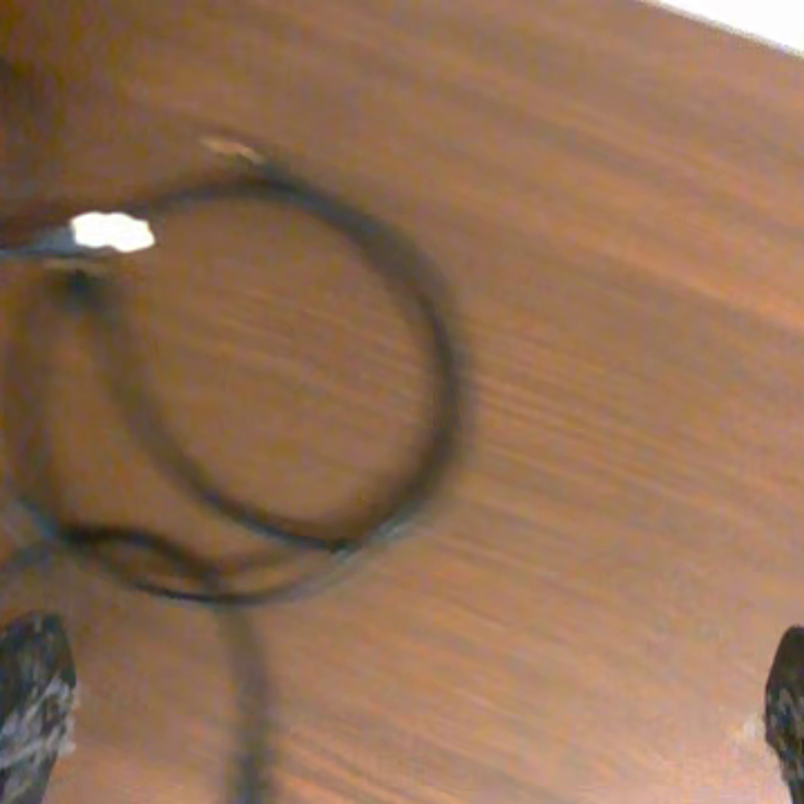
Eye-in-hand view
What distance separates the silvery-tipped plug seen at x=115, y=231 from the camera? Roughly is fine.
I'd estimate 34 centimeters.
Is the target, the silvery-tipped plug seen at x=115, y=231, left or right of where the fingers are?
It's left for the silvery-tipped plug seen at x=115, y=231.
